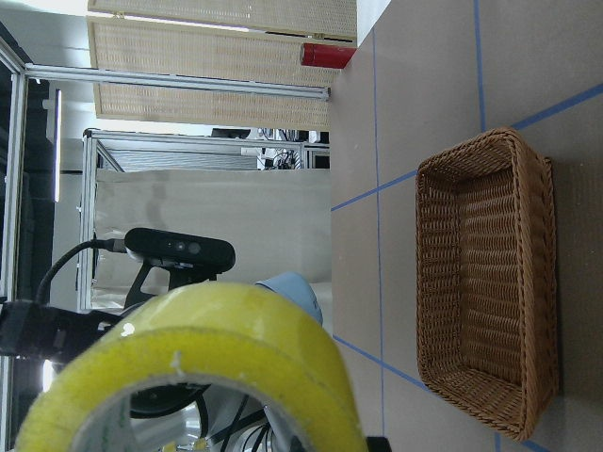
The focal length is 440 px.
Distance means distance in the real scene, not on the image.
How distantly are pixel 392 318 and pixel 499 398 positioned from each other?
1.247 feet

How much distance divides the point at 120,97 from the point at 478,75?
1.422m

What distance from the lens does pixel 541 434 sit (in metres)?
0.507

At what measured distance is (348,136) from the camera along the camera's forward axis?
123.8 centimetres

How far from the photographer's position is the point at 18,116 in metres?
1.204

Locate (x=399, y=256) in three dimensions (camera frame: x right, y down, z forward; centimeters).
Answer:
(20.2, 6.4, 89.4)

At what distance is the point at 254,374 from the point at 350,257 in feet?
3.585

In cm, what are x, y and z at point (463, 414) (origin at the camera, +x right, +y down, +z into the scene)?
(24.6, 28.6, 65.7)

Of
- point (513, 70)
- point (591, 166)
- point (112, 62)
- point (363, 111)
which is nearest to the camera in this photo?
point (591, 166)

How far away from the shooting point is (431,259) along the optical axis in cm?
67.6

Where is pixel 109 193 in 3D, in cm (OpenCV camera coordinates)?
(-75.9, -12.8, 173.9)

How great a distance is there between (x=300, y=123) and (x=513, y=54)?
4.287 feet

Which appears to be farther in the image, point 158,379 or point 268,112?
point 268,112

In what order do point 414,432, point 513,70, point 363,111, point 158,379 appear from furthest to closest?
point 363,111, point 414,432, point 513,70, point 158,379

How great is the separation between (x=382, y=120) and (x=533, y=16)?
18.40 inches

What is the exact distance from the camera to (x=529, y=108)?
546mm

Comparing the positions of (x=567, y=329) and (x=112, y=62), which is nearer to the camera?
(x=567, y=329)

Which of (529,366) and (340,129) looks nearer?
(529,366)

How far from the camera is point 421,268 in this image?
677 millimetres

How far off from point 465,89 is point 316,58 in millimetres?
673

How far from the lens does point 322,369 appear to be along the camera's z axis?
0.109 meters

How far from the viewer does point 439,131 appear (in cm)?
75.5

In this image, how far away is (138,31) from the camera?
1633 millimetres
